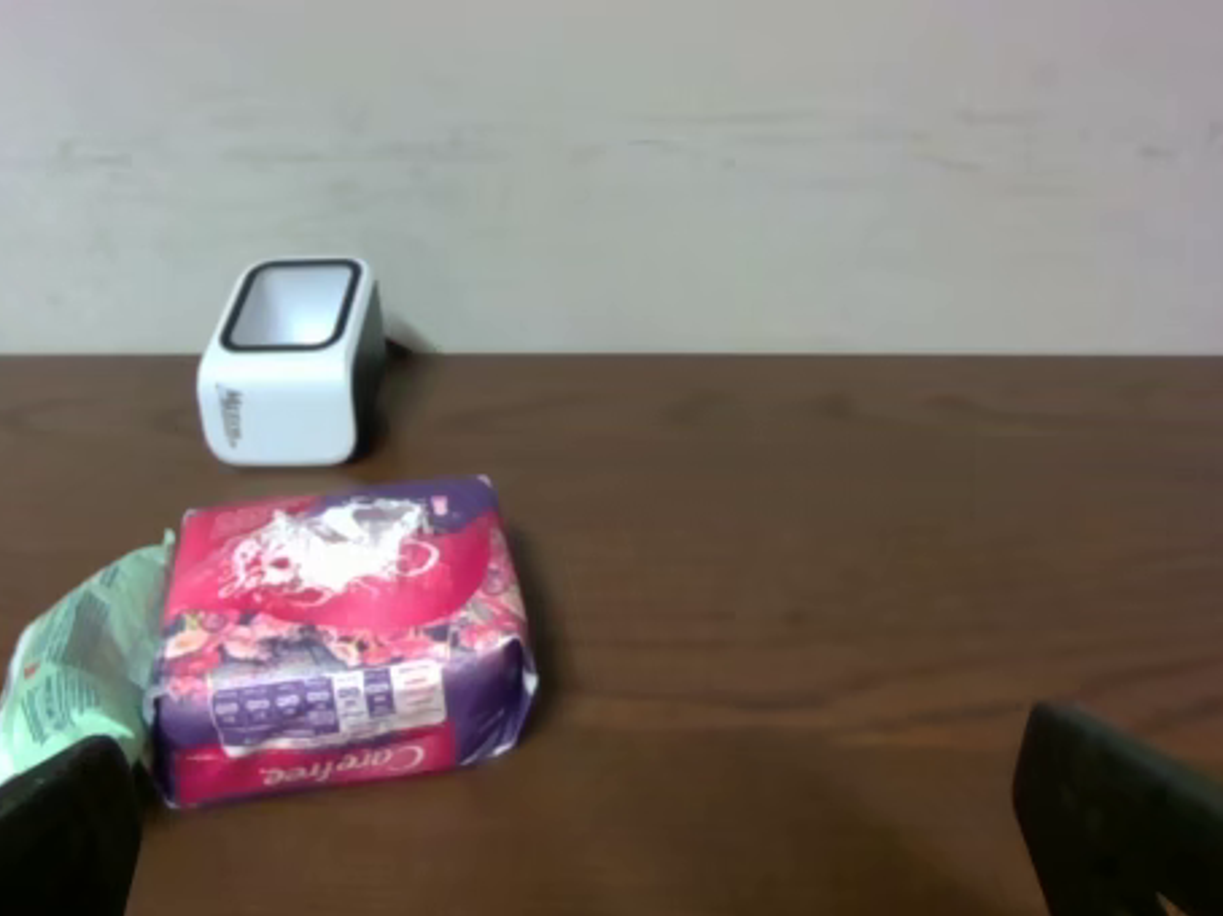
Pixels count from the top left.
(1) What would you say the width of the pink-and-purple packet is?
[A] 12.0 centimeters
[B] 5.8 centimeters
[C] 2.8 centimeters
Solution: A
